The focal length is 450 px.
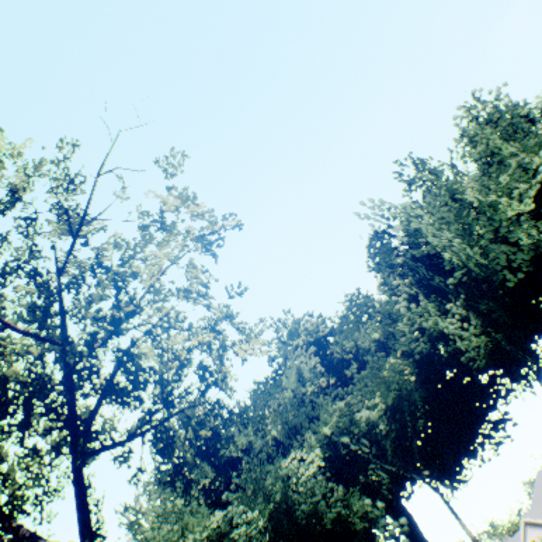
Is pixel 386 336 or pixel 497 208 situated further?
pixel 386 336

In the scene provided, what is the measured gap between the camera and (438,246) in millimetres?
22211

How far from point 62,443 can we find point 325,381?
32133 millimetres

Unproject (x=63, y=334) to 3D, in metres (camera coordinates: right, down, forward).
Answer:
(-6.62, 2.01, 14.39)

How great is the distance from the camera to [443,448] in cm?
4007

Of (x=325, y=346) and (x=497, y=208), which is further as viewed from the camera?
(x=325, y=346)

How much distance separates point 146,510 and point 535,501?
62.3 m

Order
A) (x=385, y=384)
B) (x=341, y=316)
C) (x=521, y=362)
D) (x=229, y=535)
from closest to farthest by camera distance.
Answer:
(x=521, y=362), (x=229, y=535), (x=385, y=384), (x=341, y=316)

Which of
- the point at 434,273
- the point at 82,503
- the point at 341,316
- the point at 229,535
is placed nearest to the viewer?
the point at 82,503

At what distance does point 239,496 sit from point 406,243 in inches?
749

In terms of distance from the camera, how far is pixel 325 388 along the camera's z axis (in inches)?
1830

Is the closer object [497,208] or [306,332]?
[497,208]

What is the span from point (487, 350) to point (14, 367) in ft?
76.1

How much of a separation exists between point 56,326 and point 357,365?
120 ft

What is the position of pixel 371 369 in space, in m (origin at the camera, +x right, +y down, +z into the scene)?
(8.16, 7.95, 37.50)

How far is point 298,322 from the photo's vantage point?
5067 cm

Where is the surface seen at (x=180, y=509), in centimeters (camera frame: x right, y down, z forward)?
(-655, 1707, 3364)

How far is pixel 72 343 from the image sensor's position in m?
14.3

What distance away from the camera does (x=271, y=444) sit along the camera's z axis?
38713mm

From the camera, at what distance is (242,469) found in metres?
38.2

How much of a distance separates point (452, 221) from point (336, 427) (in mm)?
20372

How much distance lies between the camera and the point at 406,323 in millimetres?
27197

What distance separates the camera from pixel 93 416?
16.2 meters
